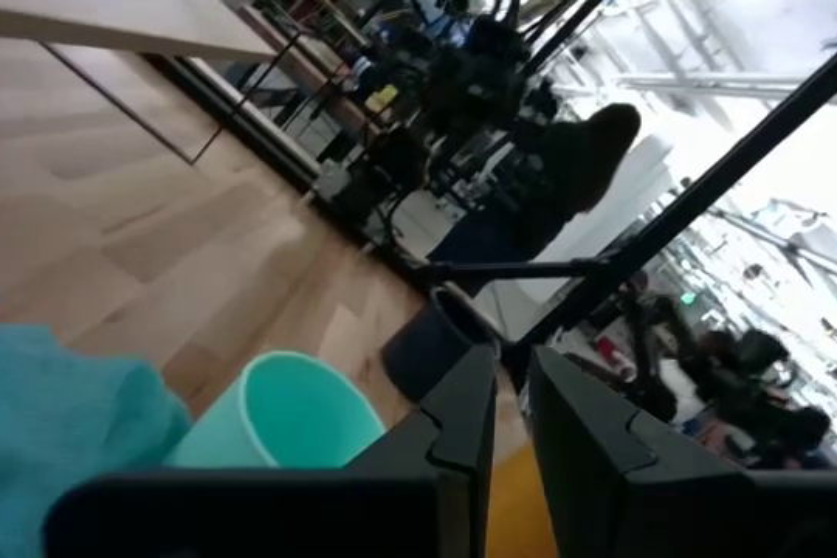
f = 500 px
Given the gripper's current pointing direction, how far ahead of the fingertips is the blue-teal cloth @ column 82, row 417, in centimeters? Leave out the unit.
6.7
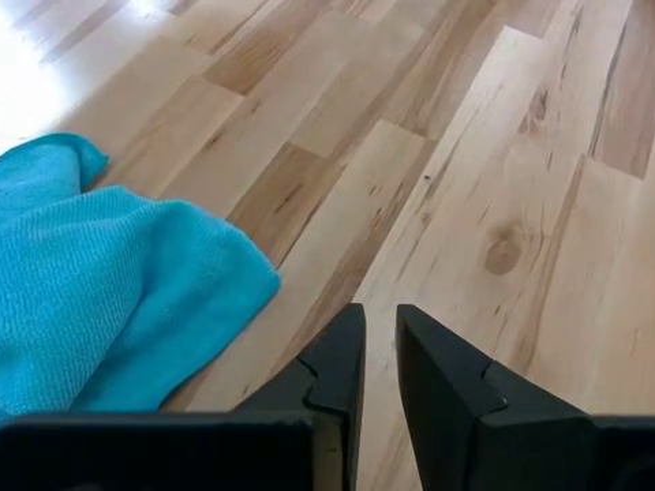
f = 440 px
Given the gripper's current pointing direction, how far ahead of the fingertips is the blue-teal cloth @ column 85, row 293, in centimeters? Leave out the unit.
6.8
